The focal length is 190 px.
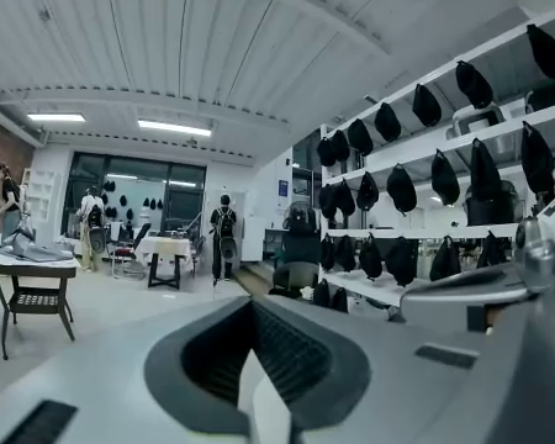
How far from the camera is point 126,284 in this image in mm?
2183

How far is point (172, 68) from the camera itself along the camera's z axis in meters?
1.643

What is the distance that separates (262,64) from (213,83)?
2.375 feet

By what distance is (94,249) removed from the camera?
7.308 ft

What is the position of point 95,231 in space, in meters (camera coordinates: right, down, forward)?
(-2.966, 0.217, 2.227)

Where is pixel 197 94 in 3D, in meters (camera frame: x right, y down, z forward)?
(-1.117, -1.875, 2.202)

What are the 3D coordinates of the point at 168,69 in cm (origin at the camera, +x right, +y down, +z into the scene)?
(-131.5, -192.6, 165.2)

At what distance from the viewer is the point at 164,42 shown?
4.109ft

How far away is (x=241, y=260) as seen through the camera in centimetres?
406.7

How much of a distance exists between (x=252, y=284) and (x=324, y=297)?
1.801m

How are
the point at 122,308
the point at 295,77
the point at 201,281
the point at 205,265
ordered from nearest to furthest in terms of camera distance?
the point at 122,308
the point at 295,77
the point at 201,281
the point at 205,265

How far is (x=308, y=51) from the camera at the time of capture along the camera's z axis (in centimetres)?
160.0

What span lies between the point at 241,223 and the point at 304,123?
97.66 inches

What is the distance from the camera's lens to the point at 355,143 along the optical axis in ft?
4.032

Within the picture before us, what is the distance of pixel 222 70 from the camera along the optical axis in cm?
183.1

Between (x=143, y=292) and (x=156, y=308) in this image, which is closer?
(x=156, y=308)

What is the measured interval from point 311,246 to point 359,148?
1483 millimetres

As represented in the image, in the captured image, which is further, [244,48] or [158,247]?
[158,247]

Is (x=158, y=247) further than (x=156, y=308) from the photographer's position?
Yes

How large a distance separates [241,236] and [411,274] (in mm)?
3583

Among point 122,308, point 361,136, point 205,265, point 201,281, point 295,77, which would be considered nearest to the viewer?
point 361,136

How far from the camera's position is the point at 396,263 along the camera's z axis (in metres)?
0.933

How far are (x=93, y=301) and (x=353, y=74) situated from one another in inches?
162.42
